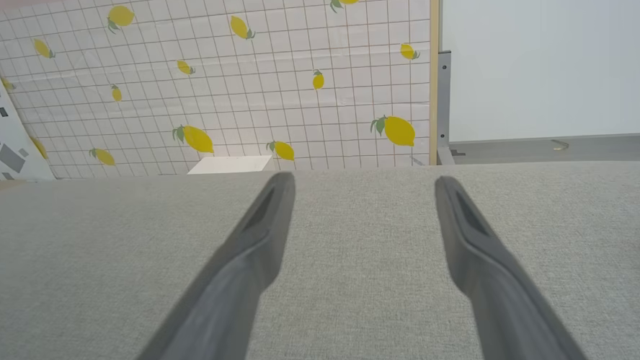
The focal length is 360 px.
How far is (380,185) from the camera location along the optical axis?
1.414 ft

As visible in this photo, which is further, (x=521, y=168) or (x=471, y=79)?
(x=471, y=79)

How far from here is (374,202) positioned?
39.5 cm

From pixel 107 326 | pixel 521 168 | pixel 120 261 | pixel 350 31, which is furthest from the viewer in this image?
pixel 350 31

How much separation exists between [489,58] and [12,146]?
5.123 feet

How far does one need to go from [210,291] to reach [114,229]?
41.4cm

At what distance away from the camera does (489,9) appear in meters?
0.88

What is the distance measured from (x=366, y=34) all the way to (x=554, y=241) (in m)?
0.68

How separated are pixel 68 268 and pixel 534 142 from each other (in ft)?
3.85

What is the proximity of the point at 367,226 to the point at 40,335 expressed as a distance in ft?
0.94

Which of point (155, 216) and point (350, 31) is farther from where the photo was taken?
point (350, 31)

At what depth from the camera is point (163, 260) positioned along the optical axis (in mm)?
361

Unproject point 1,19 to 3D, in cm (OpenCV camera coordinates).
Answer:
(-89.0, -44.9, 100.4)

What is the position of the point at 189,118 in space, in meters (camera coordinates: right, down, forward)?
(-0.376, -0.179, 1.059)

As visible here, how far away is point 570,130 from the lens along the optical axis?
3.296 ft

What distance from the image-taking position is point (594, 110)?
960 mm

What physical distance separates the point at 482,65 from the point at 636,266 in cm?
83.3

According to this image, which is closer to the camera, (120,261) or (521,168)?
(120,261)

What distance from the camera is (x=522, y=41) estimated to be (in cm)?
90.6

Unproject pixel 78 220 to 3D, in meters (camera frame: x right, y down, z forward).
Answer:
(-0.294, 0.049, 0.462)

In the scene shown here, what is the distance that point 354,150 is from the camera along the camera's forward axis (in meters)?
1.00

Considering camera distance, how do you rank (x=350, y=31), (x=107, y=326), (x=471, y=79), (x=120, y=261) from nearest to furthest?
(x=107, y=326) → (x=120, y=261) → (x=350, y=31) → (x=471, y=79)

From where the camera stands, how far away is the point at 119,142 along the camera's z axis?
1.16 metres
